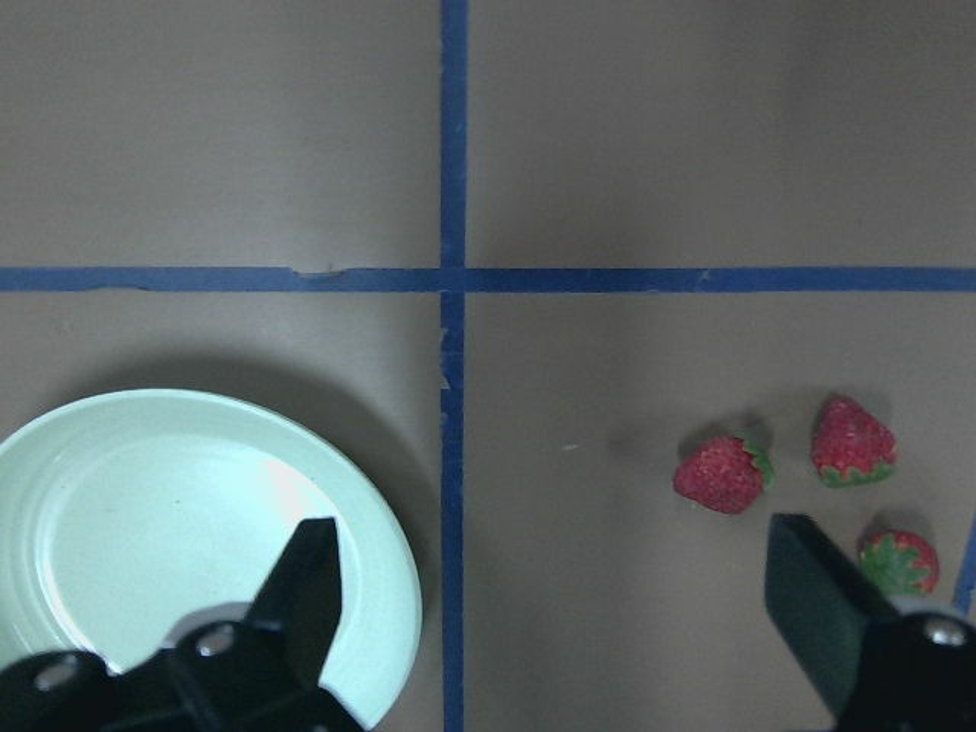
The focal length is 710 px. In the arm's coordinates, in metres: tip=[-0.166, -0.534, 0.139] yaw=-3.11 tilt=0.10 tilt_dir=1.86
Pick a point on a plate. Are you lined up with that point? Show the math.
Plate: at (154, 504)
Where the gripper would land: (527, 359)
Offset right in the image ≈ -0.159 m
Offset up in the image ≈ -0.059 m
Image right, in the arm's axes = (cos(yaw), sin(yaw)) = (cos(-3.11), sin(-3.11)) = (-1.000, -0.032)
Image up, in the arm's axes = (-sin(yaw), cos(yaw)) = (0.032, -1.000)
Move = offset right × image right + offset up × image up = -0.159 × (-1.000, -0.032) + (-0.059) × (0.032, -1.000) = (0.157, 0.064) m
Target = tip + move = (-0.166, -0.534) + (0.157, 0.064) = (-0.009, -0.470) m
Distance to move = √(0.157² + 0.064²) = 0.170 m
Lined up (within 0.02 m)? 0.170 ≥ 0.02, so no
